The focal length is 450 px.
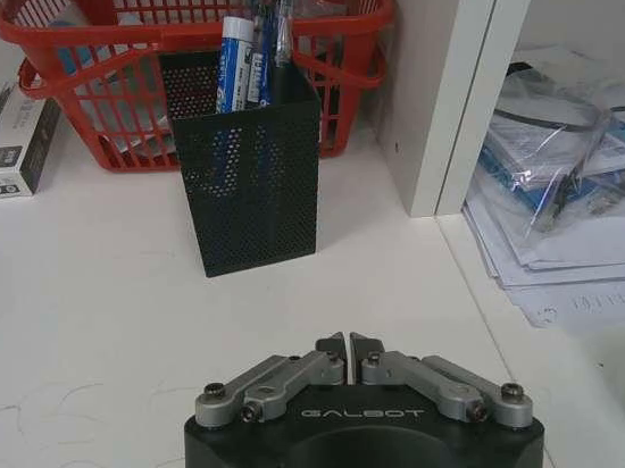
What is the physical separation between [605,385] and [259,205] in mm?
205

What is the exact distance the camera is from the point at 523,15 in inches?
8.71

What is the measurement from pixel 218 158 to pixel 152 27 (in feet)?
0.317

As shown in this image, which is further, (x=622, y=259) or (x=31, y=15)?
(x=31, y=15)

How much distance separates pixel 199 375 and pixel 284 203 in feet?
0.333

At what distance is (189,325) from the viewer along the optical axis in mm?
247

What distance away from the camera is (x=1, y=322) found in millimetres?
248

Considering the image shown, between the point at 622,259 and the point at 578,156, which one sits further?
the point at 578,156

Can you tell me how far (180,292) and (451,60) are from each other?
0.200m

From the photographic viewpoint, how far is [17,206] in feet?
1.036

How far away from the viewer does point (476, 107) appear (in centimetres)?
25.6

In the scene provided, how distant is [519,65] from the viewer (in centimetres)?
41.4

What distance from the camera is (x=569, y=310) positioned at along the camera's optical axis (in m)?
0.256

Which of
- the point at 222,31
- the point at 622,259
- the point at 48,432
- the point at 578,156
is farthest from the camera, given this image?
the point at 578,156

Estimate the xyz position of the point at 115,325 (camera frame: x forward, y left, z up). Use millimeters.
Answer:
(247, 109, -51)

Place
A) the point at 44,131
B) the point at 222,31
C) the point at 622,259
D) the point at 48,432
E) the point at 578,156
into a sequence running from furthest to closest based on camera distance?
1. the point at 44,131
2. the point at 578,156
3. the point at 622,259
4. the point at 222,31
5. the point at 48,432

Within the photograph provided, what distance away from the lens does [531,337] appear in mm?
243

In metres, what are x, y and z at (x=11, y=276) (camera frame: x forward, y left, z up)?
(0.271, 0.182, -0.026)

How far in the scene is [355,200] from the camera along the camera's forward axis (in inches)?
12.80

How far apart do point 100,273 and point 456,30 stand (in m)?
0.244

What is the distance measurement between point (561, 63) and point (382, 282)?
0.348 metres

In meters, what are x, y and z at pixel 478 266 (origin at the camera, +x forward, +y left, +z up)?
(0.281, -0.107, -0.021)

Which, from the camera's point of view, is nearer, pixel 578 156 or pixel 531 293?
pixel 531 293
